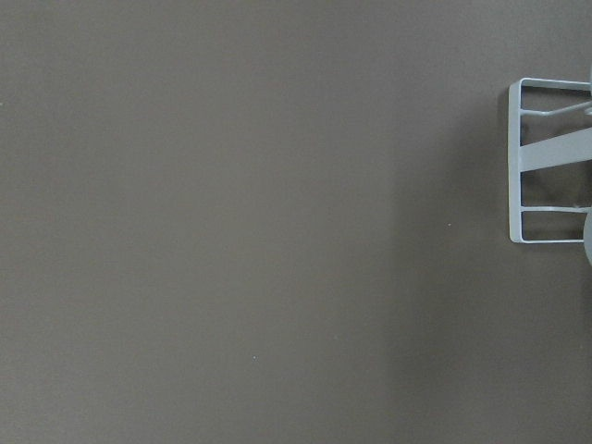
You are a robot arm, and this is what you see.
How much distance separates the camera from the spot at pixel (424,57)?
34.5 centimetres
Tell me the distance from the viewpoint to the spot at pixel (127,184).
31.7 centimetres
How far back from the lens is the spot at pixel (198,241)?
32.3 centimetres
Please report the distance between the lens and the spot at pixel (186,154).
32.2 centimetres
Depth reading at the spot at pixel (289,414)?
33.0 centimetres
